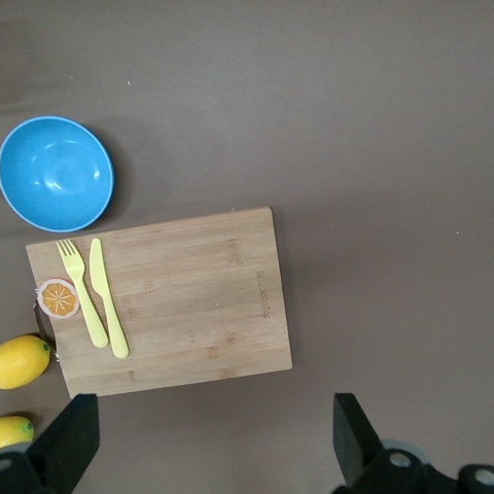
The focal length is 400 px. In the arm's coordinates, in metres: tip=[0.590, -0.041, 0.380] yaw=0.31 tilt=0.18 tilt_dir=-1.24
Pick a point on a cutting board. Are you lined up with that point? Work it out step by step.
Cutting board: at (196, 285)
Spot straight below the gripper: (232, 222)
Error right in the image ≈ -0.051 m
Error up in the image ≈ -0.084 m
Image right, in the arm's axes = (cos(yaw), sin(yaw)) = (cos(0.31), sin(0.31)) = (0.952, 0.305)
Image up, in the arm's axes = (-sin(yaw), cos(yaw)) = (-0.305, 0.952)
Move = error right × image right + error up × image up = -0.051 × (0.952, 0.305) + (-0.084) × (-0.305, 0.952) = (-0.023, -0.096) m
Target = tip + move = (0.590, -0.041) + (-0.023, -0.096) = (0.567, -0.137) m
Length of the move = √((-0.023)² + (-0.096)²) = 0.099 m
Lined up (within 0.02 m)? 0.099 ≥ 0.02, so no
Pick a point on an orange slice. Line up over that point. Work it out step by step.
Orange slice: at (57, 293)
Spot straight below the gripper: (232, 222)
Error right in the image ≈ -0.240 m
Error up in the image ≈ -0.090 m
Image right, in the arm's axes = (cos(yaw), sin(yaw)) = (cos(0.31), sin(0.31)) = (0.952, 0.305)
Image up, in the arm's axes = (-sin(yaw), cos(yaw)) = (-0.305, 0.952)
Move = error right × image right + error up × image up = -0.240 × (0.952, 0.305) + (-0.090) × (-0.305, 0.952) = (-0.201, -0.159) m
Target = tip + move = (0.590, -0.041) + (-0.201, -0.159) = (0.389, -0.200) m
Length of the move = √((-0.201)² + (-0.159)²) = 0.256 m
Lined up before moving (within 0.02 m)? 0.256 ≥ 0.02, so no
